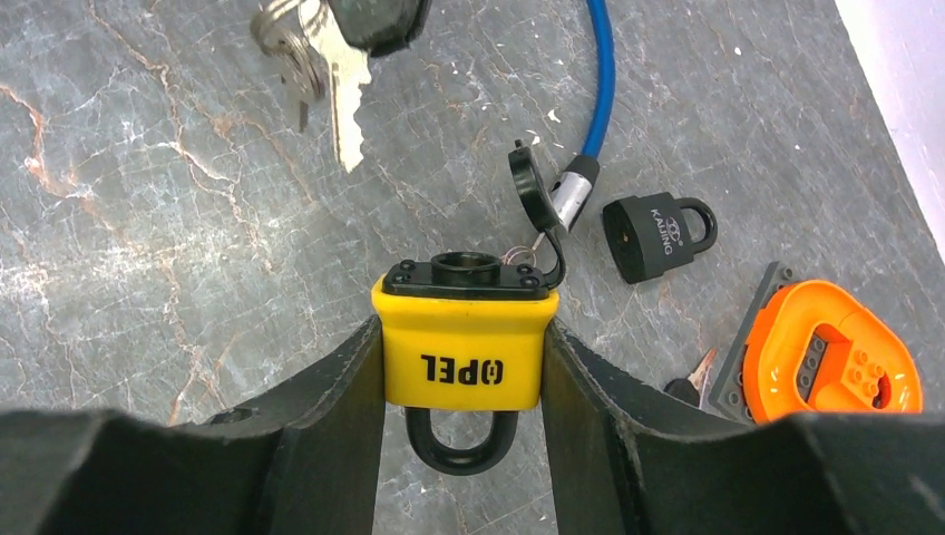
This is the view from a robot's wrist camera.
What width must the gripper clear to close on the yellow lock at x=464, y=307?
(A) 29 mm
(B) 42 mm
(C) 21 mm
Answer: (B)
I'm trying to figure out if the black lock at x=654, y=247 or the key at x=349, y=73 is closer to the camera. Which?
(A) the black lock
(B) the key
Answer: (B)
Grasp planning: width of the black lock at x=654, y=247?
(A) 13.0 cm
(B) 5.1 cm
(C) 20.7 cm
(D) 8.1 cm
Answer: (B)
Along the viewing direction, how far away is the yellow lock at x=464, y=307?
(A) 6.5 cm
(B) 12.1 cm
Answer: (B)
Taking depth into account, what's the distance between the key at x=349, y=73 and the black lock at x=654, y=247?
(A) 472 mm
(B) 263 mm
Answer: (B)
